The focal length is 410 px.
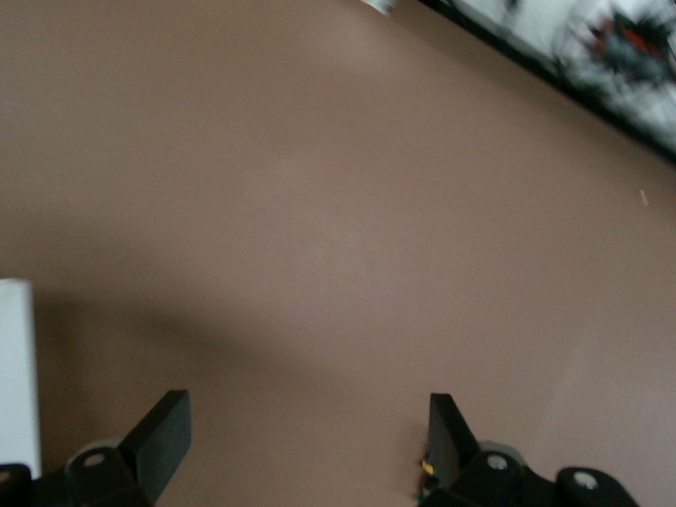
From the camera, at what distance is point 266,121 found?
430 mm

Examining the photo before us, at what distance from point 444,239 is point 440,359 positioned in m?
0.135

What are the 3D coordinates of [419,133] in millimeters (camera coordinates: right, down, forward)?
(89, -137, 460)

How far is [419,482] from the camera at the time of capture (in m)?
0.449

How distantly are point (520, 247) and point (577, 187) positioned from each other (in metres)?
0.108

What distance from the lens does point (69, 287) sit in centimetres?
39.2

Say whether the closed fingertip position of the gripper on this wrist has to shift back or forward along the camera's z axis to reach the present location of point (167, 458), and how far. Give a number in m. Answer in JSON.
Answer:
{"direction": "back", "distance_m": 0.034}

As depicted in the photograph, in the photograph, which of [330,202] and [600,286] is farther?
[600,286]

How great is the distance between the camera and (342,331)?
439 mm

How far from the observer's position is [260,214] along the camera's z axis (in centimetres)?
42.6

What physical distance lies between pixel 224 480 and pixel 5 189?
1.163 ft

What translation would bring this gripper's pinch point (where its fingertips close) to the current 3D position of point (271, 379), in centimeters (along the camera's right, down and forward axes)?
(-6.0, 7.0, 26.0)

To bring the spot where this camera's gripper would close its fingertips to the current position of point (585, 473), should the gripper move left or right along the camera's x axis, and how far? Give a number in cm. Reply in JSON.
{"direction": "right", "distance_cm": 6.9}

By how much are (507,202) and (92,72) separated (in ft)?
1.521

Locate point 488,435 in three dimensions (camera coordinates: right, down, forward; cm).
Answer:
(16.9, 20.7, 46.5)

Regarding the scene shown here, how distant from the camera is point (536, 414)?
0.476 metres

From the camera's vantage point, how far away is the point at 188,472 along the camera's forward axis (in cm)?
40.7

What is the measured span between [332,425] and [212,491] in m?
0.136

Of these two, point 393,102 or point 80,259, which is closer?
point 80,259

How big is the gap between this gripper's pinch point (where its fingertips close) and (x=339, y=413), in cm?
29.3

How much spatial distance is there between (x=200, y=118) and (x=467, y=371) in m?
0.398

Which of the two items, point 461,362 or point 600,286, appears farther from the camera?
point 600,286

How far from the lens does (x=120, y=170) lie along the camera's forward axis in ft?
1.321

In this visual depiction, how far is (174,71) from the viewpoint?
0.415 metres

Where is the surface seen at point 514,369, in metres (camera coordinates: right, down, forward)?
(0.203, 0.133, 0.473)
